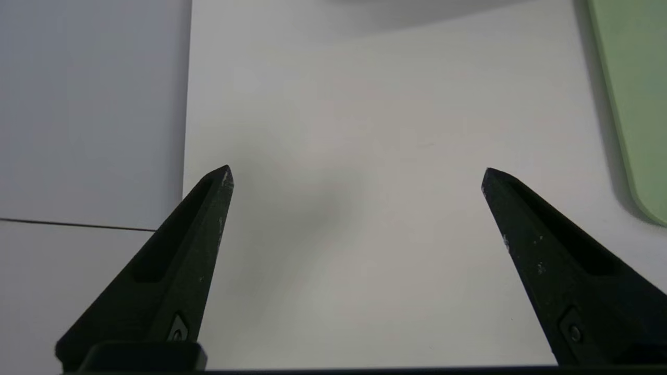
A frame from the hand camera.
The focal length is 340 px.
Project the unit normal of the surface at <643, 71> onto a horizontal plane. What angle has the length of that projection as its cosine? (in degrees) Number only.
90
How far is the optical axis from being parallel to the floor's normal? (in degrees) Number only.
20
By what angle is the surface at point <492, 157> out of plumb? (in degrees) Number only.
90
